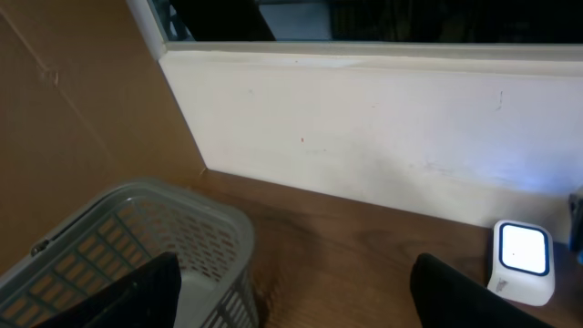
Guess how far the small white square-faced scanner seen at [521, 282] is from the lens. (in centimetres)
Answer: 49.5 centimetres or so.
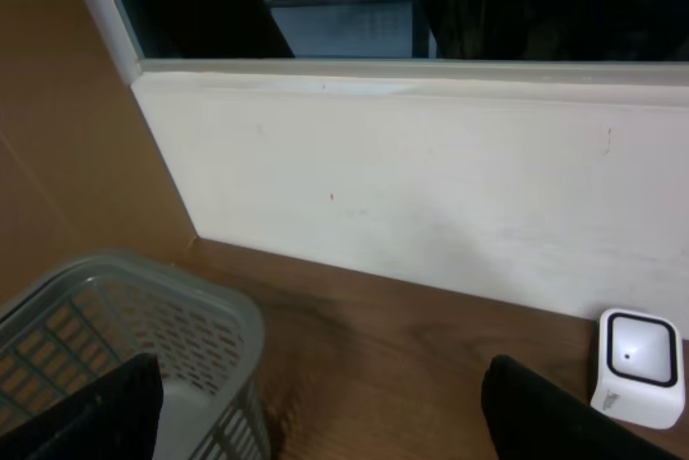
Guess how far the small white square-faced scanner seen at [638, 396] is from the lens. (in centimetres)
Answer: 49.5 centimetres or so.
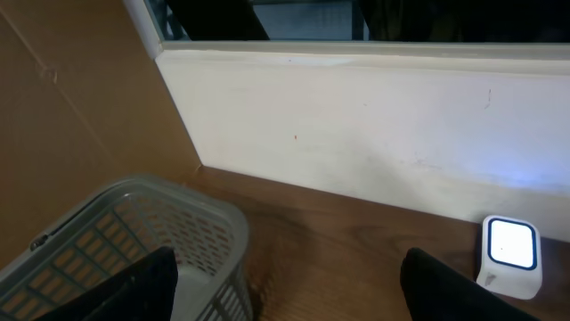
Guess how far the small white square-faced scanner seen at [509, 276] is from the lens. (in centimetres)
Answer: 49.5 centimetres or so.
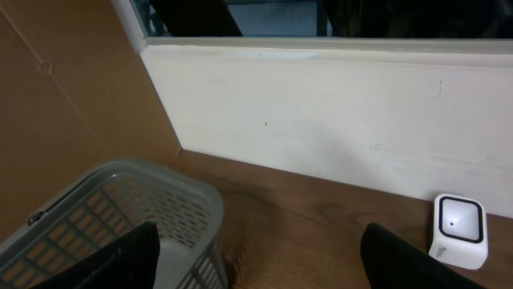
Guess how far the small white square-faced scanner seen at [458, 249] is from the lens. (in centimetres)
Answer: 49.6 centimetres or so.
